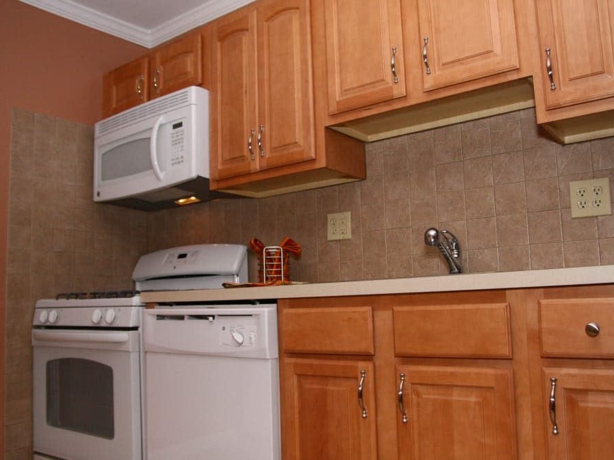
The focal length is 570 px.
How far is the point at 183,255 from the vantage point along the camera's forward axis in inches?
108

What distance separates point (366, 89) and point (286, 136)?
1.26 ft

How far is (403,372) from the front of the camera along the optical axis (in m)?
1.56

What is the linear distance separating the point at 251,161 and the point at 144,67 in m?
0.90

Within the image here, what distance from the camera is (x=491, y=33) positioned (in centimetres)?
174

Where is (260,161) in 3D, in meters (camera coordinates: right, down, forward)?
(-0.19, -0.28, 2.31)

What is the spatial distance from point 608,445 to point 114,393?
5.77 ft

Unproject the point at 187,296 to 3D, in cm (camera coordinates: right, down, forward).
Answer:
(-44, 24, 209)

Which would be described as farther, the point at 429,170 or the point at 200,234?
the point at 200,234

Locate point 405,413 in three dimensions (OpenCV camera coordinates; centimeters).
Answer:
(27, 50, 155)

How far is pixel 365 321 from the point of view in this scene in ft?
5.36

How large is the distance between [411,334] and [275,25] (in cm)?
140

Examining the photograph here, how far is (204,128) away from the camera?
249 centimetres

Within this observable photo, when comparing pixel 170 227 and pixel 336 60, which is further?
pixel 170 227

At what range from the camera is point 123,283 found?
301cm

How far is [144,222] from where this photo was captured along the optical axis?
125 inches

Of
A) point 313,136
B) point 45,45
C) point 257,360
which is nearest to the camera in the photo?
point 257,360

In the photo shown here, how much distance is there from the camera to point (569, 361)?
4.35 feet

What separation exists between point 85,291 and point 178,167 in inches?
33.5

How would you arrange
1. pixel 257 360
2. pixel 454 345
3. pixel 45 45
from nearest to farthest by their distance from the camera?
pixel 454 345
pixel 257 360
pixel 45 45

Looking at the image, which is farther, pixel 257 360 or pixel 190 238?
pixel 190 238

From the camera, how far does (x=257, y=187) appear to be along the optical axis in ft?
8.42

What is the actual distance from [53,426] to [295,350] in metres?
1.36
